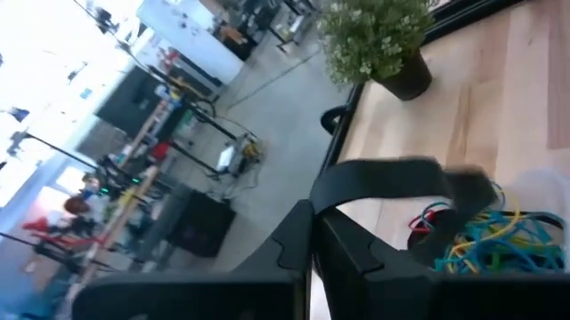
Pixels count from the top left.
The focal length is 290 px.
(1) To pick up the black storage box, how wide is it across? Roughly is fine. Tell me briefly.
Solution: The black storage box has a width of 17 inches.
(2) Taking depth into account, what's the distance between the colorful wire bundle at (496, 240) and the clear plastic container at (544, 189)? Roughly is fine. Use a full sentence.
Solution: The Euclidean distance from the colorful wire bundle at (496, 240) to the clear plastic container at (544, 189) measures 4 inches.
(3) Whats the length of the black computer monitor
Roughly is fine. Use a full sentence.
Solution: The actual length of the black computer monitor is close to 24 inches.
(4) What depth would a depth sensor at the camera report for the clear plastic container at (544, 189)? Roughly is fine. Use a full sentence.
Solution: The clear plastic container at (544, 189) lies at roughly 11 inches from the camera.
